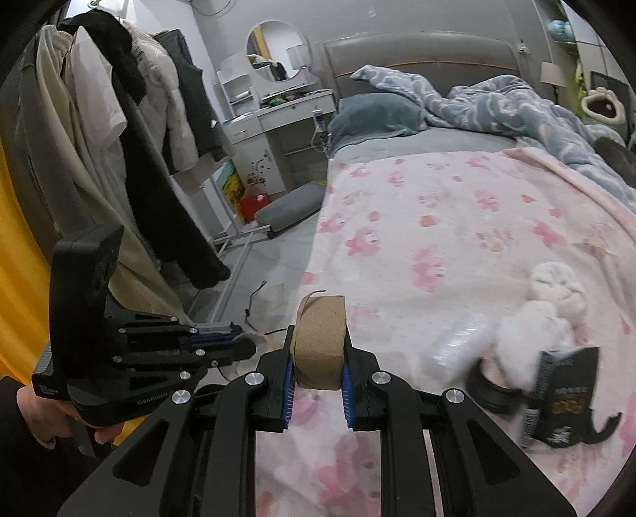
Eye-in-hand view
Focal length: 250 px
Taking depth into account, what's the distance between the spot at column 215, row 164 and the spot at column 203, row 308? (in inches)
26.1 inches
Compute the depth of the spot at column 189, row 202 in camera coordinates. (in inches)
47.4 inches
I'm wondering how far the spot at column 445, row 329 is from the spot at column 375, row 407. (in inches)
5.9 inches
